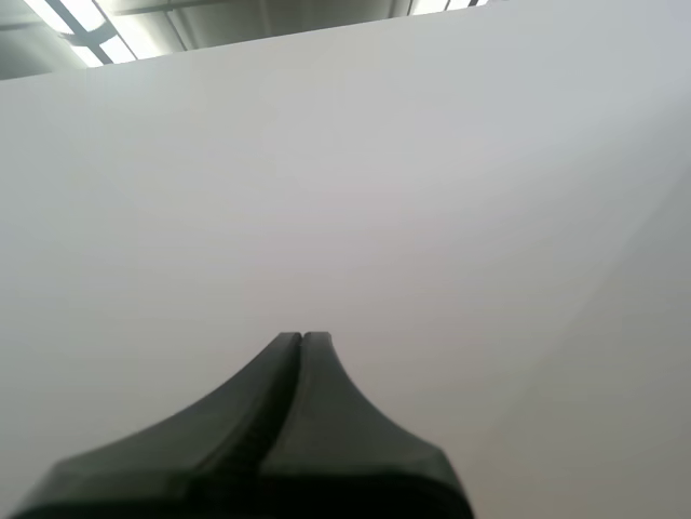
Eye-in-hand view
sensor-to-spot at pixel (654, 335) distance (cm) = 55
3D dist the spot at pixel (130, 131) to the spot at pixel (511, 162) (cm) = 49
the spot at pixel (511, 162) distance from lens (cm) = 56
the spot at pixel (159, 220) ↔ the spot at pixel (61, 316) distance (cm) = 16
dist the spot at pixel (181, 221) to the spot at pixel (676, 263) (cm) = 65
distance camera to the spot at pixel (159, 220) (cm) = 51
